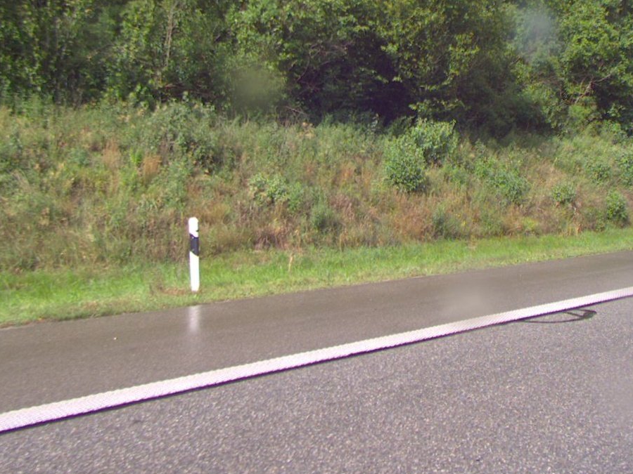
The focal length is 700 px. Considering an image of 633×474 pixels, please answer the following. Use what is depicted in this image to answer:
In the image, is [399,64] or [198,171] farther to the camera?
[399,64]

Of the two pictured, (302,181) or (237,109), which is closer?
(302,181)

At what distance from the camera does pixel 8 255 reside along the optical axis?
10.4m

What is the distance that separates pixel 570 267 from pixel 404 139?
33.0 ft

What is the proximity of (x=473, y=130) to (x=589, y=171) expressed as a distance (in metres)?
4.24

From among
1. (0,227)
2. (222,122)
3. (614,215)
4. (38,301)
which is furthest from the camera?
(614,215)

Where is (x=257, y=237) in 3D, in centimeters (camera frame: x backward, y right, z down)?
(-1334, -112, 0)

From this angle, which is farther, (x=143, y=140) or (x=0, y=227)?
(x=143, y=140)

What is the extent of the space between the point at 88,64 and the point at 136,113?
9.86 feet

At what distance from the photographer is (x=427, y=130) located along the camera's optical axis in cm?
1946

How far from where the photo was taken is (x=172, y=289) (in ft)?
30.1

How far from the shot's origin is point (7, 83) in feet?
49.2

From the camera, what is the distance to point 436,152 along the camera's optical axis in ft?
63.6

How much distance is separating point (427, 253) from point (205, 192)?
16.0ft

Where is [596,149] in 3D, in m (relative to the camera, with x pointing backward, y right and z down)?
(-26.04, 10.61, -3.19)

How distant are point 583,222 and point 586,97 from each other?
35.5ft

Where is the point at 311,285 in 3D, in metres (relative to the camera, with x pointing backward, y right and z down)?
(-9.97, -0.06, 0.65)

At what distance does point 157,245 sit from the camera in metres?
11.8

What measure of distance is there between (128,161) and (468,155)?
10.5 metres

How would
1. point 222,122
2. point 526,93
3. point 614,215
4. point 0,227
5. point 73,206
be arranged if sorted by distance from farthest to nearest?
point 526,93
point 614,215
point 222,122
point 73,206
point 0,227

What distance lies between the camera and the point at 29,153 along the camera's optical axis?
40.8 feet

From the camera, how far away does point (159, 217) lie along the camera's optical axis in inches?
484

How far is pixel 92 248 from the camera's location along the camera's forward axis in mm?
11181
